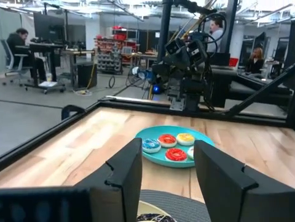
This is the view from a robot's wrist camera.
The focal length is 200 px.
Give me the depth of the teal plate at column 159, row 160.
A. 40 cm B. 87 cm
A
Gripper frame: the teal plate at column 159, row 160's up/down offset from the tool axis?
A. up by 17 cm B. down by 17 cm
B
